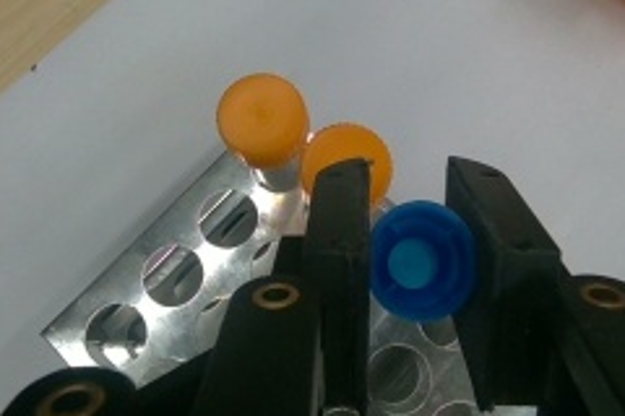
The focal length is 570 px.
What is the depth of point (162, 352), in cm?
16.5
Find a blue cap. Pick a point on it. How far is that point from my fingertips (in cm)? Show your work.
Where the fingertips would meet: pixel (405, 201), depth ~ 11.2 cm
Blue cap: pixel (425, 261), depth ~ 9.0 cm
Forward = object depth - fingertip depth = 9.0 - 11.2 = -2.2 cm
Right of the fingertips ~ 0.1 cm
Down from the fingertips ~ 0.8 cm
Total distance = sqrt(forward**2 + right**2 + down**2) = sqrt((-2.2)**2 + 0.1**2 + 0.8**2) = 2.3 cm
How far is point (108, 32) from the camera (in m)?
0.279
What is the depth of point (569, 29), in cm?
27.4
